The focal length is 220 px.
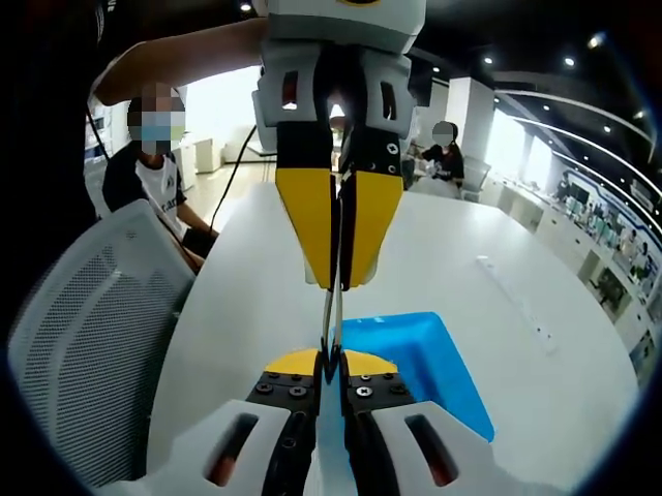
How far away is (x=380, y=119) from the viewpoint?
8.3 centimetres

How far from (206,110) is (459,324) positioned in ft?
15.248

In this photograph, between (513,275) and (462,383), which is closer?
(462,383)

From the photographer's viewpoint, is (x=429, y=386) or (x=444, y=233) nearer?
(x=429, y=386)

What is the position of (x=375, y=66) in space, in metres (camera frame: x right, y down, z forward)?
(0.022, -0.097, 0.081)

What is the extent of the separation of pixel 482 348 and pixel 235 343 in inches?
12.96

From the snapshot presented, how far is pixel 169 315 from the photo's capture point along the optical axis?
0.777ft

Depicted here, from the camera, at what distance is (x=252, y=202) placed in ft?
1.878

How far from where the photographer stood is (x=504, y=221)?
0.738m

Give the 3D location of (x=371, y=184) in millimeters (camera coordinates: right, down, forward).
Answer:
(15, -27, 82)

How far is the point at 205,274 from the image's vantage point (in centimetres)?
31.0

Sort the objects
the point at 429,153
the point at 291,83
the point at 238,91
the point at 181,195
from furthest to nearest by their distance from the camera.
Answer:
the point at 238,91, the point at 429,153, the point at 181,195, the point at 291,83

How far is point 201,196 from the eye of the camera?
7.779 ft

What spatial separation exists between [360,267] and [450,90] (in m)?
4.704

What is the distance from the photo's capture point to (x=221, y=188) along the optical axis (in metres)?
2.657

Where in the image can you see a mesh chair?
(94,340)

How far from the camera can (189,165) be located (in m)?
2.570

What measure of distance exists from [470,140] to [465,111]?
21.28 inches
